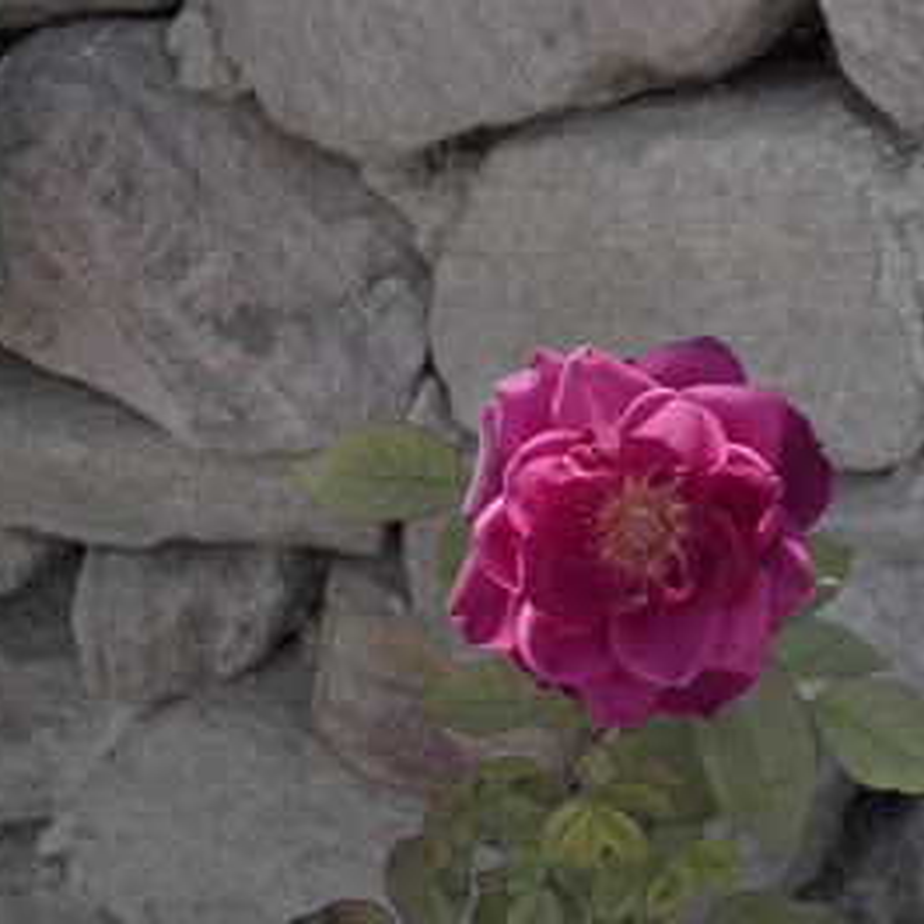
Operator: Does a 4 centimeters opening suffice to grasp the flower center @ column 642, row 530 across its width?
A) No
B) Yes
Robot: B) Yes
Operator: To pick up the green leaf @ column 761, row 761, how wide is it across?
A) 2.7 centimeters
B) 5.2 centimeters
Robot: A) 2.7 centimeters
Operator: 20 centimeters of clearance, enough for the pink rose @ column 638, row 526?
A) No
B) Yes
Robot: B) Yes
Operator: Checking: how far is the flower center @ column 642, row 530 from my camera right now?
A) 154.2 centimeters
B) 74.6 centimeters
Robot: B) 74.6 centimeters
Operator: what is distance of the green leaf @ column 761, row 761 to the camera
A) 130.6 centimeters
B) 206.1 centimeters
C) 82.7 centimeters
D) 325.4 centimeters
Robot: C) 82.7 centimeters
